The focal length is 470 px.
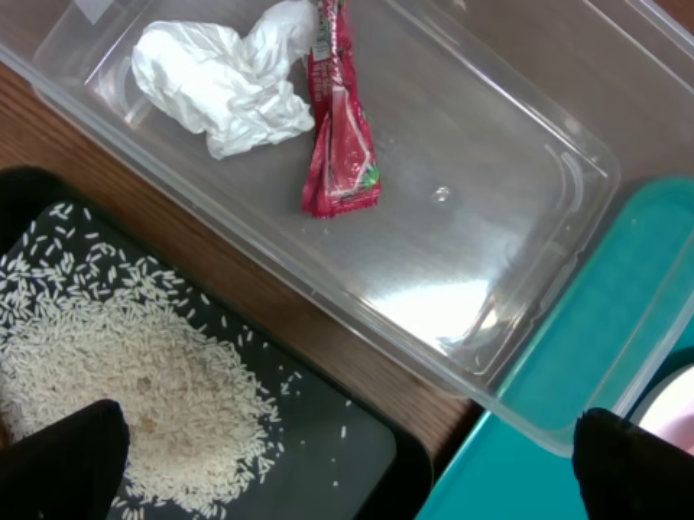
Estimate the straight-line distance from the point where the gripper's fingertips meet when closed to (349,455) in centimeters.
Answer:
19.8

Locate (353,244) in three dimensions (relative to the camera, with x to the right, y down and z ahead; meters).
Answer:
(0.004, -0.009, 0.283)

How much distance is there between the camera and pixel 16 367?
0.255m

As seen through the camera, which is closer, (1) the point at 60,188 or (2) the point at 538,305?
(1) the point at 60,188

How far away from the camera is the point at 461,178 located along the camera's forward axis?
29.3cm

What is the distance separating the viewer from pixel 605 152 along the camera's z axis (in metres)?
0.299

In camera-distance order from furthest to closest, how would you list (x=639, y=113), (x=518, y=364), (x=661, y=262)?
(x=661, y=262) > (x=518, y=364) > (x=639, y=113)

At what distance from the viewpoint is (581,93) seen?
0.270 m

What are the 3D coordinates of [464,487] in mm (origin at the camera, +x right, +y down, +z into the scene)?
(72, 138, 282)

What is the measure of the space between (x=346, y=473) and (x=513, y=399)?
11.1 centimetres

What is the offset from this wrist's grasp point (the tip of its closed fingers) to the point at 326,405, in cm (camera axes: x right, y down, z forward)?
(-1.3, 5.1, 18.0)

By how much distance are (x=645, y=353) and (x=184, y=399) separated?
0.231 meters

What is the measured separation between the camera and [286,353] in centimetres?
27.4

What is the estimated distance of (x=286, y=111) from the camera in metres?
0.237

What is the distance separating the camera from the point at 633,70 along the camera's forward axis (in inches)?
8.94

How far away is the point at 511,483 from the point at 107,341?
0.829ft

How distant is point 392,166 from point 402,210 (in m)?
0.027

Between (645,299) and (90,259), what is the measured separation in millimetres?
343

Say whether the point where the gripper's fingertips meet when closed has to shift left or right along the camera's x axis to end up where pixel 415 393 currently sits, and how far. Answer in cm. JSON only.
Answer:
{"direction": "right", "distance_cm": 4.1}

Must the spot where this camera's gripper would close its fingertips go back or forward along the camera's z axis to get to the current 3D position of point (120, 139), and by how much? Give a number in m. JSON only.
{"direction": "forward", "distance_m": 0.101}

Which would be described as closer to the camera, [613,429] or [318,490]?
[613,429]

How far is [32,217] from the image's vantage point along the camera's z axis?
25.9cm

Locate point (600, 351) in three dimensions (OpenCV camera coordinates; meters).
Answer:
(0.163, 0.059, 0.298)

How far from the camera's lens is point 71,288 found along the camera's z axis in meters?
0.261

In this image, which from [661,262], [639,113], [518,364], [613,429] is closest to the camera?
[613,429]

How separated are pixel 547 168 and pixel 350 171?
13.5 centimetres

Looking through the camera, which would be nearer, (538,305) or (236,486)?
(236,486)
